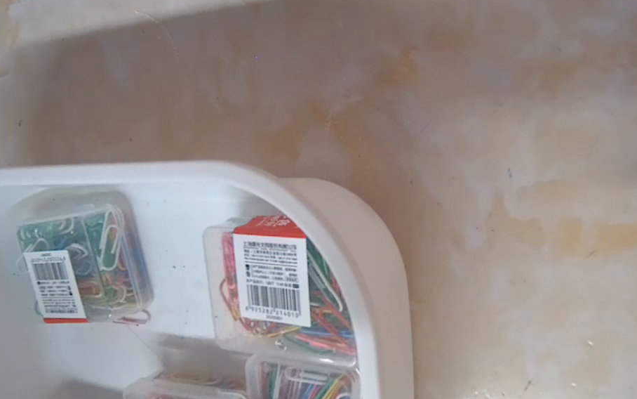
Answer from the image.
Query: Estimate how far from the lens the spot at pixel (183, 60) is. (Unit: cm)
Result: around 22.7 cm
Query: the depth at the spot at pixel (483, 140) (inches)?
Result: around 6.5 in
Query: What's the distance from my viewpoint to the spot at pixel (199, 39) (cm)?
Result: around 22.1 cm
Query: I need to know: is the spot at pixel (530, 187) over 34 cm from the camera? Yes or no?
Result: no
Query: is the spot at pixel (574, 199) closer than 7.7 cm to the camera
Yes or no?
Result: no
